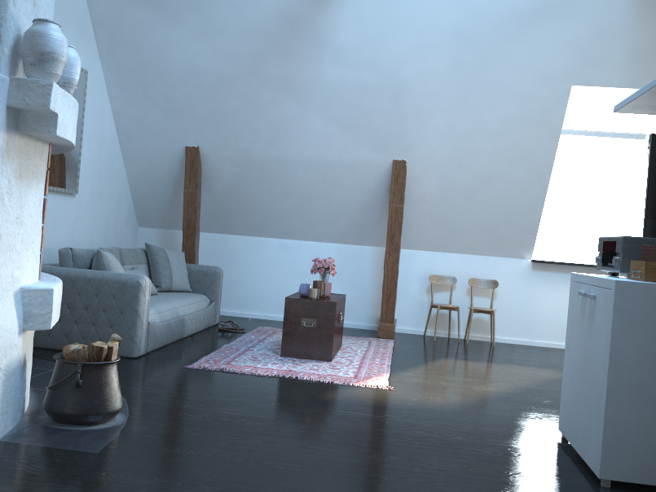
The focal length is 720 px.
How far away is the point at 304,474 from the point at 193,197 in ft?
16.9

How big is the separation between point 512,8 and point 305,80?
2.01m

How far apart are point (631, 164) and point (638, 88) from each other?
7.67 metres

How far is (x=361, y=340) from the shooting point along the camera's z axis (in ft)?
24.0

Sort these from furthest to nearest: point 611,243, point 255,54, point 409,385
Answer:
point 255,54 → point 409,385 → point 611,243

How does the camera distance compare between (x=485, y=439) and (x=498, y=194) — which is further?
(x=498, y=194)

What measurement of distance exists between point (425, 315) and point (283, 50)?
336cm

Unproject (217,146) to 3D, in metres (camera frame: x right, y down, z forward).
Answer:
(-1.18, -1.06, 7.66)

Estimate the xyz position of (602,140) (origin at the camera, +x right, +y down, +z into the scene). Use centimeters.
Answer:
(519, -200, 1378)

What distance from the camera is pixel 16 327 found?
130 inches

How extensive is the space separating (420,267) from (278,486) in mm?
5539

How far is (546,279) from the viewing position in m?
8.08

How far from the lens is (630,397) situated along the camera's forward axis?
127 inches

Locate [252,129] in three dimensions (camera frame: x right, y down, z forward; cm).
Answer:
(-79, -121, 746)

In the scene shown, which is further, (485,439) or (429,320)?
(429,320)

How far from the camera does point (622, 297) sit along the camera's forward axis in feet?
10.6

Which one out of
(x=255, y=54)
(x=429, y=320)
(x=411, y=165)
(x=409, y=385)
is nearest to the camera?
(x=409, y=385)

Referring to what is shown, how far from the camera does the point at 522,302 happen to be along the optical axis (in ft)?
26.6

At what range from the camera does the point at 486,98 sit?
6.88 metres

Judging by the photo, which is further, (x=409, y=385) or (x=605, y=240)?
(x=409, y=385)

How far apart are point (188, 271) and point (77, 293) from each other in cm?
219

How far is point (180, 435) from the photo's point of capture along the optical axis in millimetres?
3459

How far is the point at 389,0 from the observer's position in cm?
638
